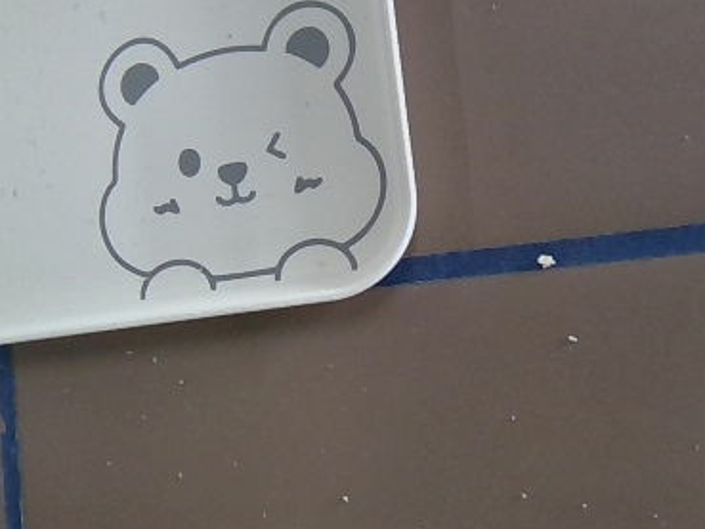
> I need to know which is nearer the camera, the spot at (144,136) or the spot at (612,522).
The spot at (612,522)
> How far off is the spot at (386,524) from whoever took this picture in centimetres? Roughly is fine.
Approx. 32 cm
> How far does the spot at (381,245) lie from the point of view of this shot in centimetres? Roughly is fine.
Approx. 32 cm
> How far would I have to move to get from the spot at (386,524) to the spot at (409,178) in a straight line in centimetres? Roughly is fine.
Approx. 13 cm
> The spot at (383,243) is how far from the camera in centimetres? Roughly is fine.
Approx. 32 cm
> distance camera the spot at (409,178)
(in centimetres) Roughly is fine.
Approx. 32 cm
